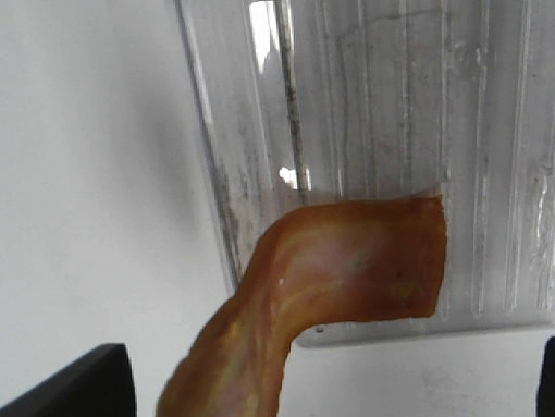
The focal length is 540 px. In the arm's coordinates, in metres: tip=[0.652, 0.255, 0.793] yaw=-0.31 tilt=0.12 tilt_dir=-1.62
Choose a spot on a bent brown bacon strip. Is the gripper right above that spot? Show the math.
Bent brown bacon strip: at (354, 260)
Where the gripper would land: (329, 261)
Error right in the picture ≈ 0.008 m
Error up in the picture ≈ -0.001 m
Picture right, in the arm's axes = (cos(yaw), sin(yaw)) = (cos(-0.31), sin(-0.31)) = (0.952, -0.305)
Picture up, in the arm's axes = (-sin(yaw), cos(yaw)) = (0.305, 0.952)
Move = error right · picture right + error up · picture up = 0.008 · (0.952, -0.305) + (-0.001) · (0.305, 0.952) = (0.007, -0.003) m
New position = tip + move = (0.652, 0.255) + (0.007, -0.003) = (0.659, 0.252) m
Distance to move = √(0.007² + (-0.003)²) = 0.008 m
Lined up (within 0.02 m)? 0.008 < 0.02, so yes
